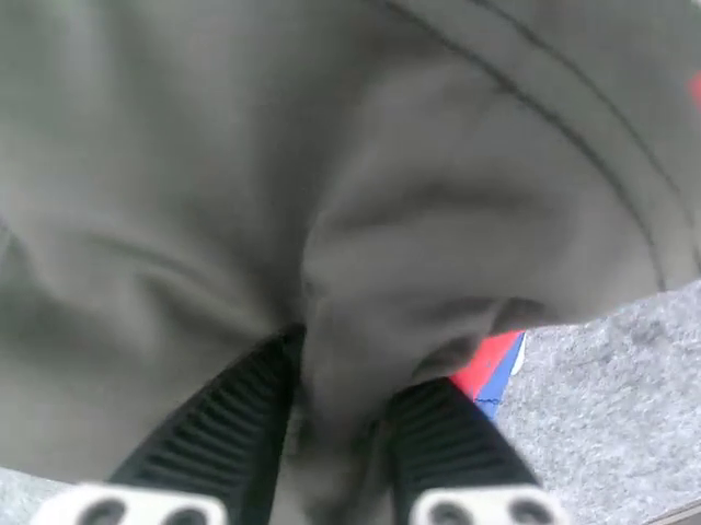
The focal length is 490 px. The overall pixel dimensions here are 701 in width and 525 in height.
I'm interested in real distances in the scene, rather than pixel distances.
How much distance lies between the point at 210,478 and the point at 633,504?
0.239 m

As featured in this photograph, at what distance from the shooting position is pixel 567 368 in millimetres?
213

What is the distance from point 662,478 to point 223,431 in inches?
9.21

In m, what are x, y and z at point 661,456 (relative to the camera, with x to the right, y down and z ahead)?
(0.140, 0.091, 0.231)

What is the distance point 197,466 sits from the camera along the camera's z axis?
8.4 centimetres

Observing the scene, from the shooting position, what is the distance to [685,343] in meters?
0.206

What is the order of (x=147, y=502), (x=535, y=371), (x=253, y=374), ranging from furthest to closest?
(x=535, y=371), (x=253, y=374), (x=147, y=502)

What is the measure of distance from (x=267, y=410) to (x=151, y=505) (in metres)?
0.029

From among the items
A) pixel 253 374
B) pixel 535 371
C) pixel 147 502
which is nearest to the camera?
pixel 147 502

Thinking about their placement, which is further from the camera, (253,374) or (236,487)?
(253,374)

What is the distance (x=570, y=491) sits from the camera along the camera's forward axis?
0.780ft

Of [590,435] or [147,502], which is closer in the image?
[147,502]

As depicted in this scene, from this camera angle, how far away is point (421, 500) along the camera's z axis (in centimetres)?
7.8

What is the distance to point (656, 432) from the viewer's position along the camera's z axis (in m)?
0.226

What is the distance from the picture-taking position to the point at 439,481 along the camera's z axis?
8.2 centimetres

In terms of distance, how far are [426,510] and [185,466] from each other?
0.132ft

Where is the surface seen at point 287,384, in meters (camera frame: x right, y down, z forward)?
(-0.017, 0.028, 0.112)

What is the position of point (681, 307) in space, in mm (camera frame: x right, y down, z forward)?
(129, 18, 199)

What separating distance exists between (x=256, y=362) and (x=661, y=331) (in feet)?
0.570

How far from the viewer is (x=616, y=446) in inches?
9.04

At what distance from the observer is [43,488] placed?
24.6 cm

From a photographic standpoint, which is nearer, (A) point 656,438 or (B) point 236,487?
(B) point 236,487
